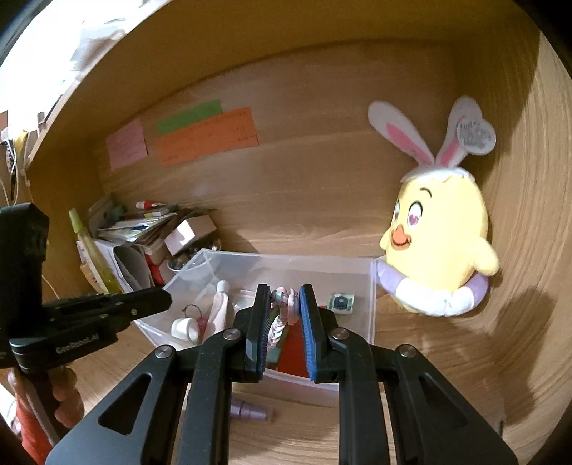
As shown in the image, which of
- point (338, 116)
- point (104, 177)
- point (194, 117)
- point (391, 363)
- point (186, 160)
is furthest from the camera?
point (104, 177)

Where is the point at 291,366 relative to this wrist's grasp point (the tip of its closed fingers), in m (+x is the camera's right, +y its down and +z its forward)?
(0.009, 0.092, 0.065)

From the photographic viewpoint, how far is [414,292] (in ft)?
0.598

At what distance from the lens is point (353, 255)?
37.0 cm

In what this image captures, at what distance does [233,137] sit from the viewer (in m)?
0.319

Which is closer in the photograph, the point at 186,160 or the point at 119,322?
the point at 119,322

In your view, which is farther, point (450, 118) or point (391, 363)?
point (450, 118)

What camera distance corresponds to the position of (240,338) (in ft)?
0.241

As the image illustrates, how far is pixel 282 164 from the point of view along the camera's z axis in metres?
0.325

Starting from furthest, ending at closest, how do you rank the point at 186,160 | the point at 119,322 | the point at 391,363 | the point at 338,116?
the point at 186,160 > the point at 338,116 > the point at 119,322 > the point at 391,363

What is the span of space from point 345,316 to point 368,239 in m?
0.144

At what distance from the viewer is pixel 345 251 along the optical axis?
37.2 cm

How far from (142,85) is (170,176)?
7.92 inches

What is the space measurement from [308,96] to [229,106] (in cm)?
12.2

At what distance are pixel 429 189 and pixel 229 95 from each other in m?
0.305

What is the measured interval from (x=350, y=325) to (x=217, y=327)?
17.4cm

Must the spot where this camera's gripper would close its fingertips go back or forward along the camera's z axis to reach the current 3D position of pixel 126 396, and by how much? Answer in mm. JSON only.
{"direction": "back", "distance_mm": 89}

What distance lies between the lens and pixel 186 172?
37.0 cm

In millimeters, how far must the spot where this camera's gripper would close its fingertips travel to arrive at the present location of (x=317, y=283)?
171

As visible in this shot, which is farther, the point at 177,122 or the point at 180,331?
the point at 177,122

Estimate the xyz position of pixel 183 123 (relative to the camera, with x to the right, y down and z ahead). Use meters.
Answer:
(-0.171, -0.200, 0.321)

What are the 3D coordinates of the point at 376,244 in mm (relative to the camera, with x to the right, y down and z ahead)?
(160, 10, 348)

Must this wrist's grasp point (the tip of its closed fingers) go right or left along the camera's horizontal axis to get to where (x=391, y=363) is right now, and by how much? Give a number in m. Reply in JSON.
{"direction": "right", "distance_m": 0.037}

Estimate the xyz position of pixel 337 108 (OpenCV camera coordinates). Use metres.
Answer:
(0.078, -0.180, 0.262)

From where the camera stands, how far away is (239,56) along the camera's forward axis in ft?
0.697

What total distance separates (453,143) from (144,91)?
41.7cm

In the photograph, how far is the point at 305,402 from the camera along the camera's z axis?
177 mm
